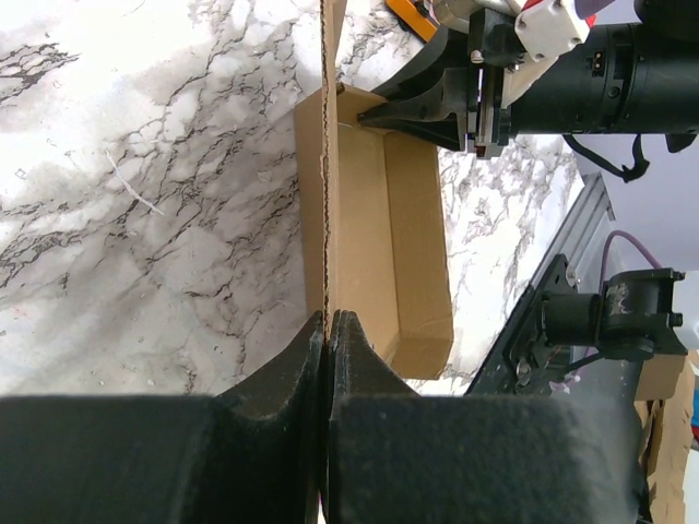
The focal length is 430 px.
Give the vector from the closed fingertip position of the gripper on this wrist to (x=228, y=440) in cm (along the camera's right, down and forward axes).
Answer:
(-0.4, -0.3, -11.2)

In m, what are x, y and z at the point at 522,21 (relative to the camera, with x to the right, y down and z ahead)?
(0.063, -0.092, 0.159)

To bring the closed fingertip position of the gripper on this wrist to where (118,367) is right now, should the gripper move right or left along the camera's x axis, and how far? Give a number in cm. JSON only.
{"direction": "left", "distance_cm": 11.4}

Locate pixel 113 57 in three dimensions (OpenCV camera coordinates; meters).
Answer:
(-0.128, -0.112, 0.226)

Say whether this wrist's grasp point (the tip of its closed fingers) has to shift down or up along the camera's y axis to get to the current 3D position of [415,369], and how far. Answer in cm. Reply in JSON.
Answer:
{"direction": "down", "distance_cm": 5.8}

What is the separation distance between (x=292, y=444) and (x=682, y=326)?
0.458 metres

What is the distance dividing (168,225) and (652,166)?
688 millimetres

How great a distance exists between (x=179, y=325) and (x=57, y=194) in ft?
0.293

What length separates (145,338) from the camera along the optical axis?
0.750ft

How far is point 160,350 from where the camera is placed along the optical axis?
233mm

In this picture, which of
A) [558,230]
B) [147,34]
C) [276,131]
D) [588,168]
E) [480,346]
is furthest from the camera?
[588,168]

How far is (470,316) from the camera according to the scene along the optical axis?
43.2 cm

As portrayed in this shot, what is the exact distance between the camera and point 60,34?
0.211 m

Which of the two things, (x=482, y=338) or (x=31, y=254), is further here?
(x=482, y=338)

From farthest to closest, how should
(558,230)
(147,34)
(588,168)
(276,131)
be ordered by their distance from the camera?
(588,168)
(558,230)
(276,131)
(147,34)

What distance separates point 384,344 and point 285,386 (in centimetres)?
26.2

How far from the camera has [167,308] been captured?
237 mm

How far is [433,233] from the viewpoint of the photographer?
33.0cm

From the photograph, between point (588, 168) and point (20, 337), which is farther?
point (588, 168)

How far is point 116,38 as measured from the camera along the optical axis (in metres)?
0.227

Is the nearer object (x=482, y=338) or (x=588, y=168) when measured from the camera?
(x=482, y=338)

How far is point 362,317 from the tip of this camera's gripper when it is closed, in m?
0.178

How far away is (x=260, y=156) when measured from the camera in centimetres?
28.2

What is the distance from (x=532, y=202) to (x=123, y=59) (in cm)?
46.9

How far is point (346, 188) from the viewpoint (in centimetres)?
32.4

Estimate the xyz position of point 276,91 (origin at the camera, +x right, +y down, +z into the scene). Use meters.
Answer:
(-0.053, -0.122, 0.294)

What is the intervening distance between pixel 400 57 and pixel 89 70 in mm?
259
